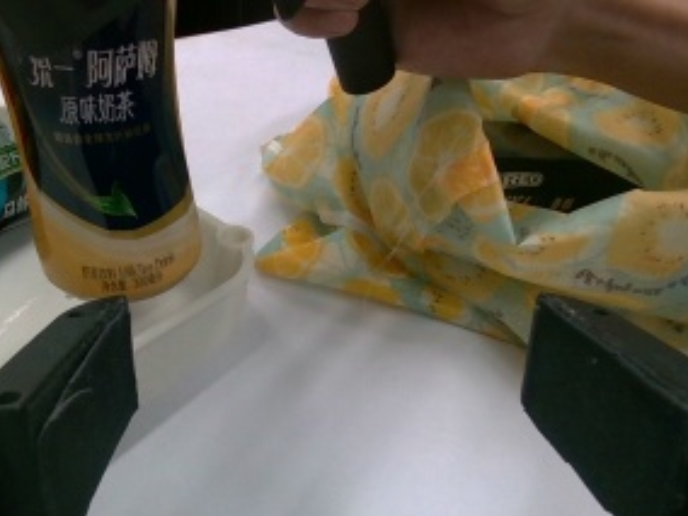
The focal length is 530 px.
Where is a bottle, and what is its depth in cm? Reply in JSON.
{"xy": [110, 146], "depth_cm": 15.3}
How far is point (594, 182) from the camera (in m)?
0.307
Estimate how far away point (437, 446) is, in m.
0.210
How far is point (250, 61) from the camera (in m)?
0.508
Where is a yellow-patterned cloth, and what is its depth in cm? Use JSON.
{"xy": [664, 238], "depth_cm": 19.6}
